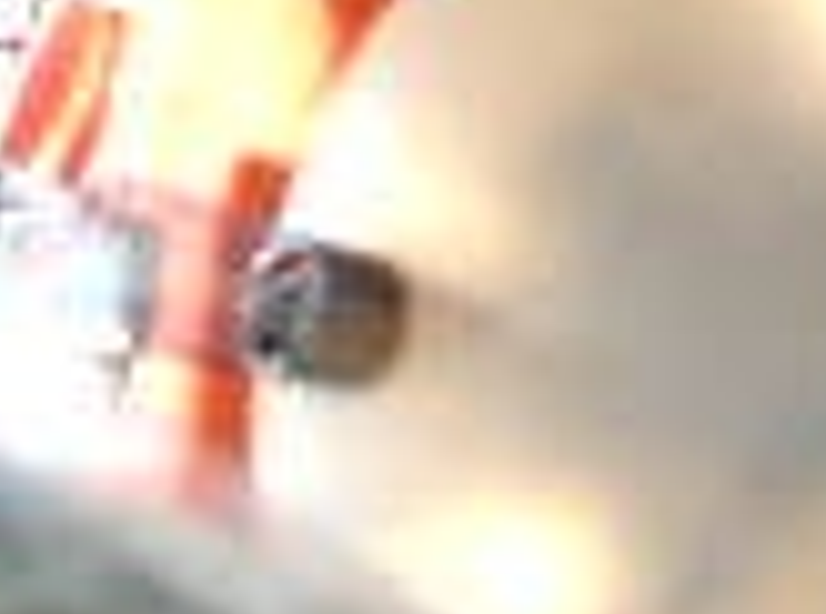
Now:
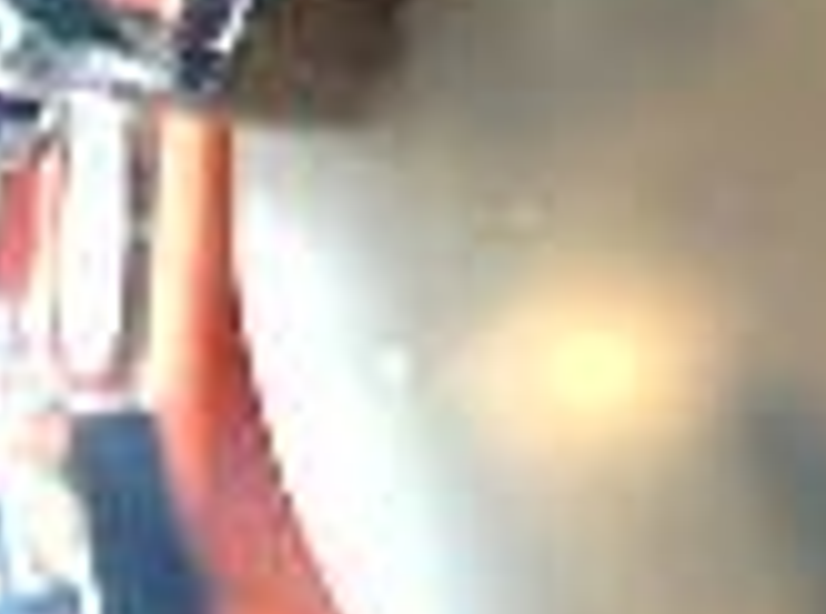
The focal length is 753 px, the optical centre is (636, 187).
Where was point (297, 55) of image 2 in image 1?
[330, 339]
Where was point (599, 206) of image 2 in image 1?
[531, 465]
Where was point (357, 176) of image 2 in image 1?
[365, 422]
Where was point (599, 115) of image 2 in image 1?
[535, 411]
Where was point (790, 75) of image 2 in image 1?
[642, 406]
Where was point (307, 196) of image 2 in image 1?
[321, 425]
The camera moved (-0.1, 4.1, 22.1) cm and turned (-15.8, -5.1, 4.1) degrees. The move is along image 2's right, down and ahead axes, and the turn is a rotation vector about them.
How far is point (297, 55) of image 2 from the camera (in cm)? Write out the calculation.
Same point in image 1: (330, 339)
Lens distortion: too large to triangulate
Estimated depth: about 35.0 cm
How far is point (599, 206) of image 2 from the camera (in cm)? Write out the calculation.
Same point in image 1: (531, 465)
Lens distortion: too large to triangulate
Estimated depth: about 29.5 cm
